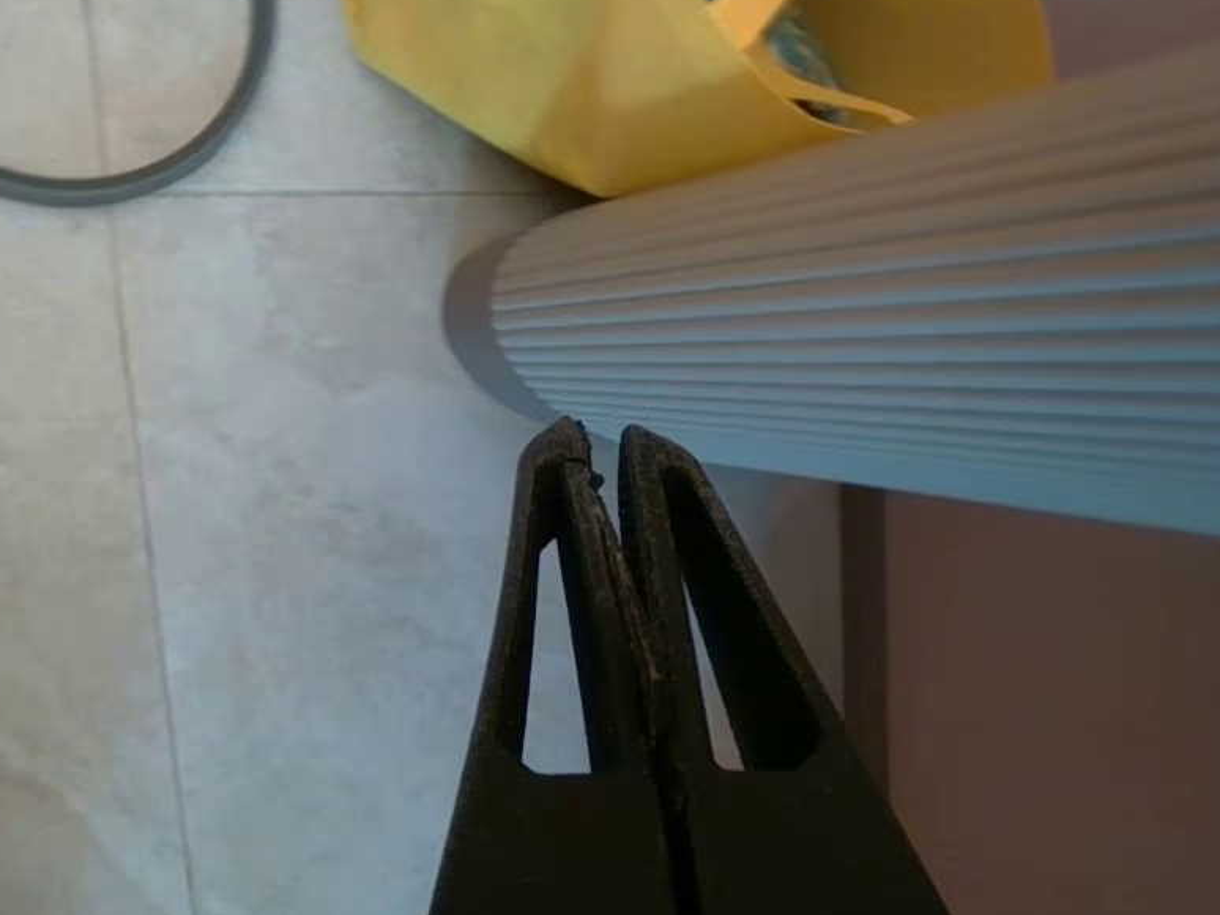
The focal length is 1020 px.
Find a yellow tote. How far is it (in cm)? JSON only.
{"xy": [593, 67], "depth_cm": 52.0}
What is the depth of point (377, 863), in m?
0.745
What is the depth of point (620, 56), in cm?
47.8
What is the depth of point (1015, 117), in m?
0.312
